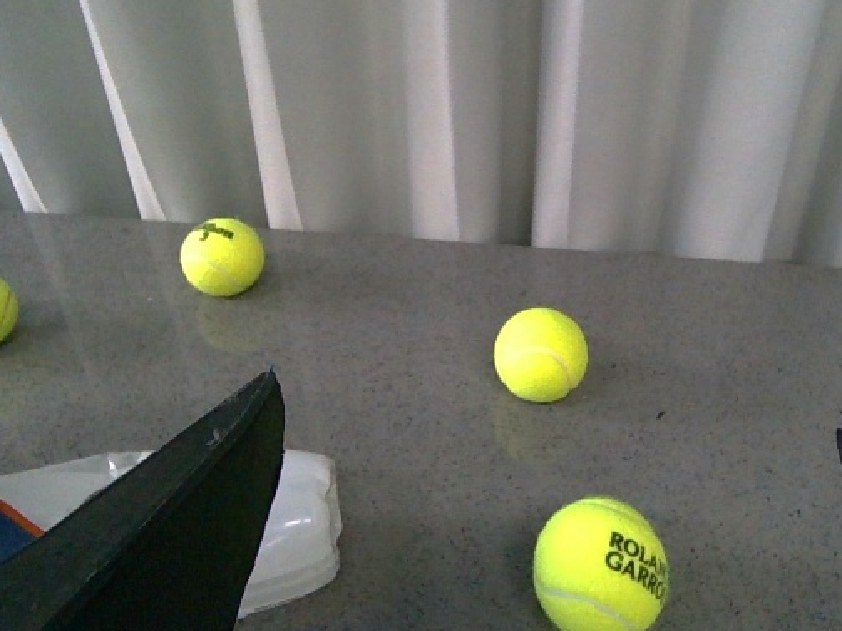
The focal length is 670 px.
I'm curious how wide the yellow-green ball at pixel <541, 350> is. Approximately 6.4 cm.
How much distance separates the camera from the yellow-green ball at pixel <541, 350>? It's 45.2 cm away.
